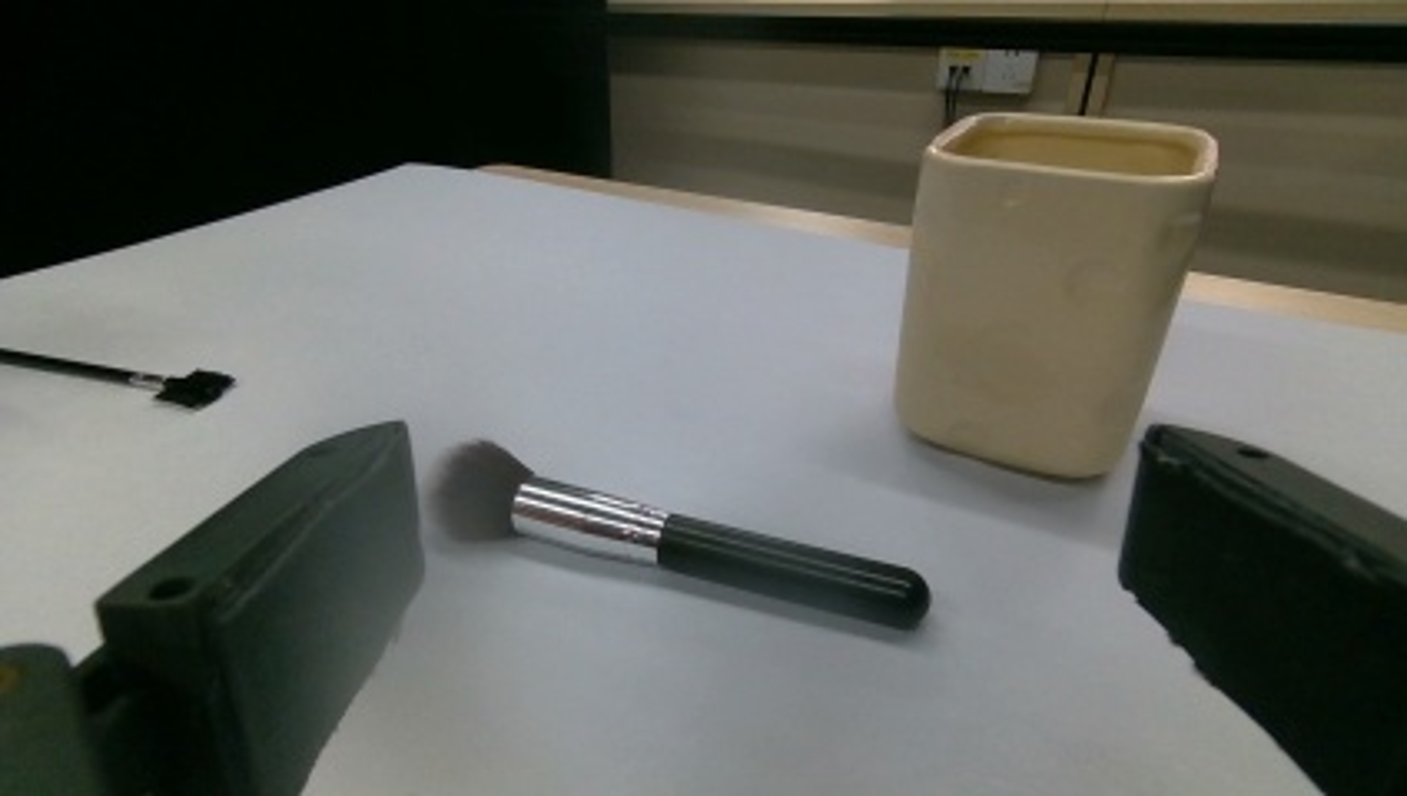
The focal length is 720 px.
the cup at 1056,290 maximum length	13.1 cm.
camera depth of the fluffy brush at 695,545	21.6 cm.
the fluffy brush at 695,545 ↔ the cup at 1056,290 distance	13.4 cm.
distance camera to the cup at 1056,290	21.8 cm.
